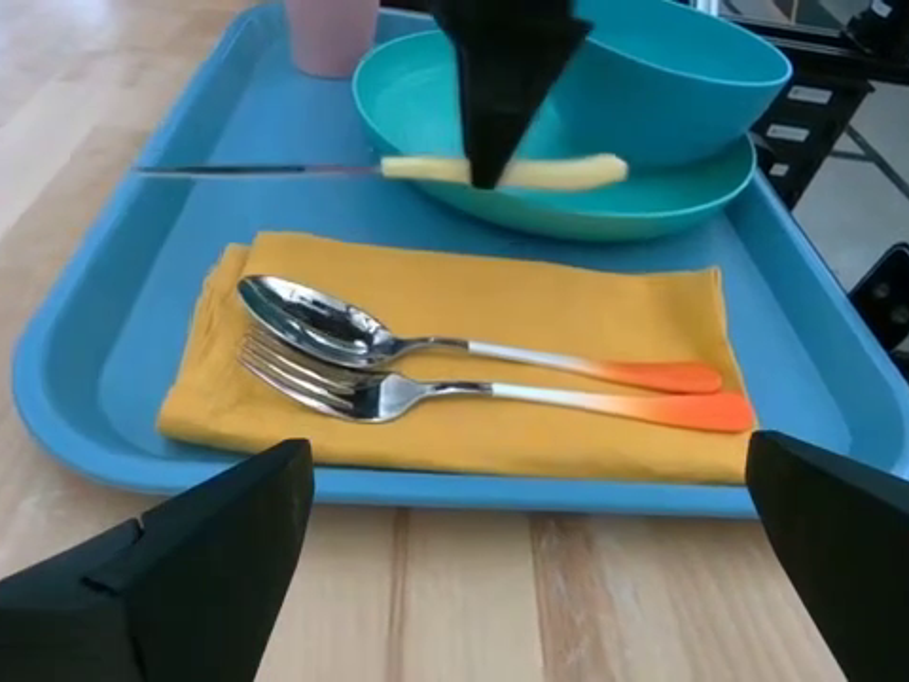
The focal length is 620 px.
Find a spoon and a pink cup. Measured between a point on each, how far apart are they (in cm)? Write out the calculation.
Spoon: at (313, 311), depth ≈ 24.8 cm
Pink cup: at (332, 29), depth ≈ 42.8 cm
Difference across the image ≈ 21.1 cm
Depth difference = 42.8 - 24.8 = 18.0 cm
Distance = sqrt(difference across the image^2 + depth difference^2) = sqrt(21.1^2 + 18.0^2) = 27.7 cm
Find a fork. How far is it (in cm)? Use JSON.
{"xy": [313, 379], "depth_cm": 23.5}
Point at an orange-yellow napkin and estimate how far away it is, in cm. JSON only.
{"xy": [483, 410], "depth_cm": 24.3}
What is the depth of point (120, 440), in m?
0.217
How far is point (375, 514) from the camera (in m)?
0.217
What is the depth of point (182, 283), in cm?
28.2
